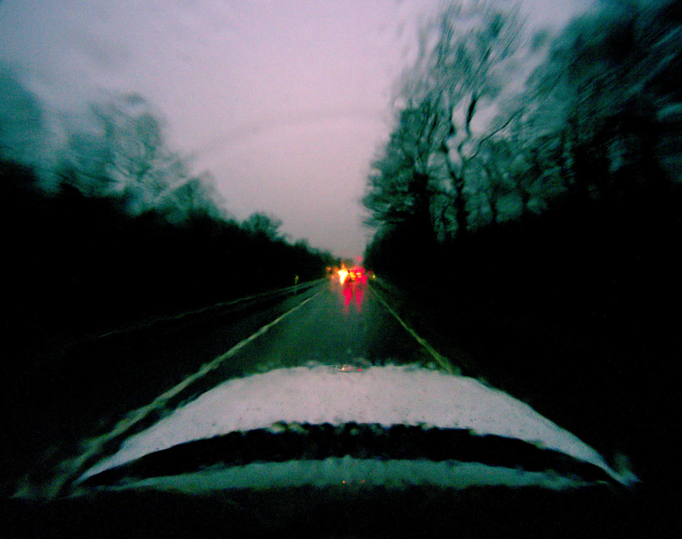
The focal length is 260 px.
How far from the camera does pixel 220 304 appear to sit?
38.7 feet

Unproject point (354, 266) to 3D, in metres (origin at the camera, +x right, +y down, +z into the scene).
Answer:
(0.83, -0.16, 24.87)

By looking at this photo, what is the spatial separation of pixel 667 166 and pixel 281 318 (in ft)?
34.7

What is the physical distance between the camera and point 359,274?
24685 mm

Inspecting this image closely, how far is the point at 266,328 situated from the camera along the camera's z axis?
22.2 feet

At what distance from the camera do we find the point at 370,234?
1280 inches

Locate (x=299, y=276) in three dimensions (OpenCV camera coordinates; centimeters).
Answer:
(-549, 101, 3039)

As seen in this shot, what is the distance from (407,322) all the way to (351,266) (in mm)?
17756

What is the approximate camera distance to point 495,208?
12.9 meters

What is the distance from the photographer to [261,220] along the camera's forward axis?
39947 millimetres

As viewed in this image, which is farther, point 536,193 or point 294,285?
point 294,285

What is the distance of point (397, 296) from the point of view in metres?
14.7

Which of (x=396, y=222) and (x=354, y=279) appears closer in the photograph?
(x=354, y=279)

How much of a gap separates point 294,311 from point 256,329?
10.9 ft

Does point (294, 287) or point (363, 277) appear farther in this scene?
point (294, 287)

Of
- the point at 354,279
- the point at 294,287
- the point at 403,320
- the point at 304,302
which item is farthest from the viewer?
the point at 294,287

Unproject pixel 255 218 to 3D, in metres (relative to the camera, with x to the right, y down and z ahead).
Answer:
(-14.03, -7.62, 39.81)

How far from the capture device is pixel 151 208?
17.0 m

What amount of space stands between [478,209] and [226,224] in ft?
90.4

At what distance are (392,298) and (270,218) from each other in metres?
30.5

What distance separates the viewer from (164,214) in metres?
18.5

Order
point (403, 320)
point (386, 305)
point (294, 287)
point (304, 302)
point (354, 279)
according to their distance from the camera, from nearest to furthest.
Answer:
1. point (403, 320)
2. point (386, 305)
3. point (304, 302)
4. point (354, 279)
5. point (294, 287)

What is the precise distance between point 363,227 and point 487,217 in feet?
57.7
